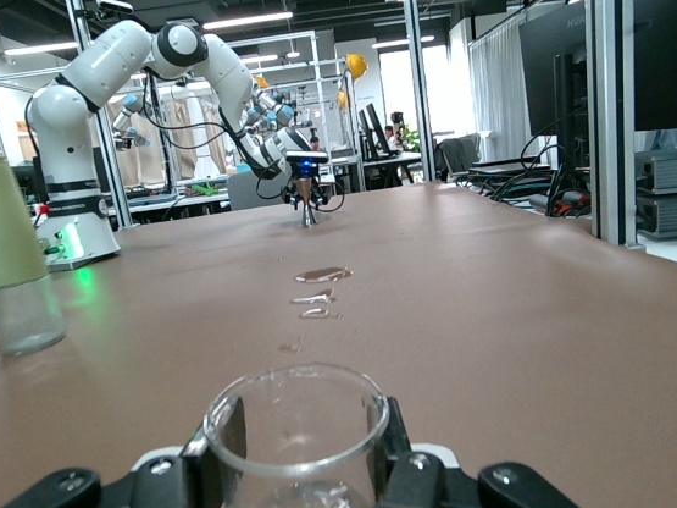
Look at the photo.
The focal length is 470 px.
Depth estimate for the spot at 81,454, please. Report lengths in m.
0.340 metres
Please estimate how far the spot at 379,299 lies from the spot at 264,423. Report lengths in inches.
17.0 inches
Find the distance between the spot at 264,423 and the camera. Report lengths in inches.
6.0 inches
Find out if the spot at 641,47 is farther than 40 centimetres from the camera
yep
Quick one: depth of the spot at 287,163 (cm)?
121.6 centimetres
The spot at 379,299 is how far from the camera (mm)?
578 millimetres
